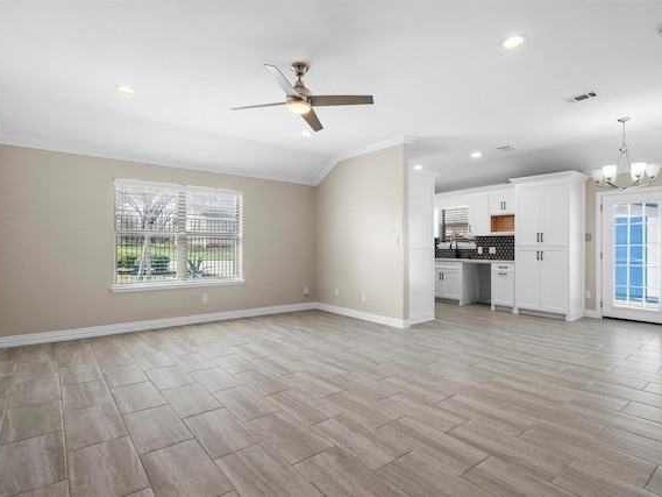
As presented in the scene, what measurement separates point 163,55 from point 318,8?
1.42 metres

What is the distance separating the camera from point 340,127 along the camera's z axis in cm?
482

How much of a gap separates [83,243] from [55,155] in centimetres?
117

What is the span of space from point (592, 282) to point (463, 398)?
15.6ft

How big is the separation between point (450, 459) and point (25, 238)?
17.1 ft

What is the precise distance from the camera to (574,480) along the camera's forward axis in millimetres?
1832

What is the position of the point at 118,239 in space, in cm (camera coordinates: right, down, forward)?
(-302, -13, 521)

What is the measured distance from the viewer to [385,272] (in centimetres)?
556

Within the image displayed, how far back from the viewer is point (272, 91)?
367 cm

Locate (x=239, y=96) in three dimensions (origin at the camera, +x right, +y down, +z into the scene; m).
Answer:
(-0.95, -1.58, 3.79)

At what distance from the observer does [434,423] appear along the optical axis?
2449 mm

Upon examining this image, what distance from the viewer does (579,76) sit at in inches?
129

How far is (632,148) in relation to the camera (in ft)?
17.3

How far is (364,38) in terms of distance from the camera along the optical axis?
8.95 feet

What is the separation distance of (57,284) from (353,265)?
4137mm

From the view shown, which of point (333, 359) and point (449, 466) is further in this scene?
point (333, 359)

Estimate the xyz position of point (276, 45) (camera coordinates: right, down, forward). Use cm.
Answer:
(-42, -157, 283)

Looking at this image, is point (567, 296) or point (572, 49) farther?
point (567, 296)

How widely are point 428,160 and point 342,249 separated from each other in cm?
223

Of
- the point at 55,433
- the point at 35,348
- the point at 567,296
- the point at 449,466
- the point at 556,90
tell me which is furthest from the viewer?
the point at 567,296

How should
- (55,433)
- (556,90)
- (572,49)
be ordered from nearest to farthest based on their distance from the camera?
(55,433) → (572,49) → (556,90)

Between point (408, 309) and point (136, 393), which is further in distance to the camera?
point (408, 309)

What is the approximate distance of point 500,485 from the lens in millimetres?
1792
